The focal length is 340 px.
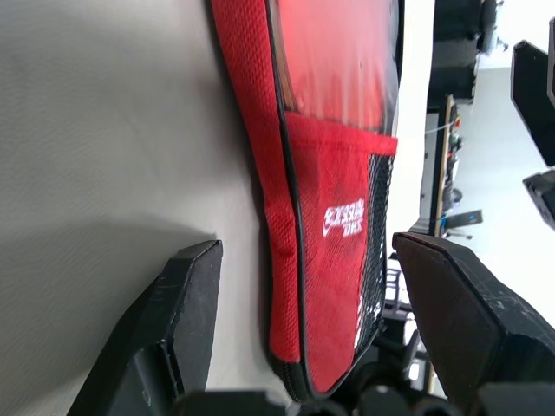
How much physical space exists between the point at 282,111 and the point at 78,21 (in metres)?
0.05

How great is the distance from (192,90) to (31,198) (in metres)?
0.05

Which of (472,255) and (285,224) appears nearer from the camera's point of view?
(472,255)

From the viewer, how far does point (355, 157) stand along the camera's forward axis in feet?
0.51

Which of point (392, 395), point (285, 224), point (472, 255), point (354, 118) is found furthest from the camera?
point (354, 118)

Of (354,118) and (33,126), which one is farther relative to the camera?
(354,118)

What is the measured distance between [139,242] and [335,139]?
3.31 inches

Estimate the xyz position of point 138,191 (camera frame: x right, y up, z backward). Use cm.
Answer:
(-3.4, 0.4, -8.2)

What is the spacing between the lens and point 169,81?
3.39 inches

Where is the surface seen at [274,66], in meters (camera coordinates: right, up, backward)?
(-0.001, 0.040, -0.095)

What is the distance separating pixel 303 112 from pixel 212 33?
3.7cm

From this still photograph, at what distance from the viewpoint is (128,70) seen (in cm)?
7.7

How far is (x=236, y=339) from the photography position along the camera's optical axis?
5.02 inches

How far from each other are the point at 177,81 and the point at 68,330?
0.06 m

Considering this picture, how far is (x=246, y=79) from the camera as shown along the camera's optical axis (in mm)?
94

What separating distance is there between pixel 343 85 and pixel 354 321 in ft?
0.39

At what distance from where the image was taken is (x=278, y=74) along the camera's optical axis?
9.8 centimetres

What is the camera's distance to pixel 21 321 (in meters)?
0.06

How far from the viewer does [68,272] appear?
0.07 m

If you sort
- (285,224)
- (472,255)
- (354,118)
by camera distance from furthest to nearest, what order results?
(354,118) → (285,224) → (472,255)

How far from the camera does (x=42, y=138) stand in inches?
2.49

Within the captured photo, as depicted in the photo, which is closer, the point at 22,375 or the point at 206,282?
the point at 22,375

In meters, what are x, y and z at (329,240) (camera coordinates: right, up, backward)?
(0.021, -0.013, -0.140)
